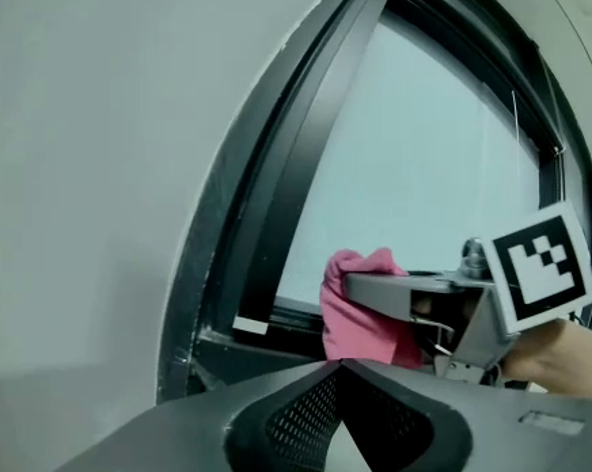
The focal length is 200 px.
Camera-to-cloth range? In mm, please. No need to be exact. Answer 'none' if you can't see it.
Approx. 180 mm.

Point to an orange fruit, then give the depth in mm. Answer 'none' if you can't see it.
none

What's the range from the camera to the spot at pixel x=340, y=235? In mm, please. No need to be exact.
Approx. 308 mm.

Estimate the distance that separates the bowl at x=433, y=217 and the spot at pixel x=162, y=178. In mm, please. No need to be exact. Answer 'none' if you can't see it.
none

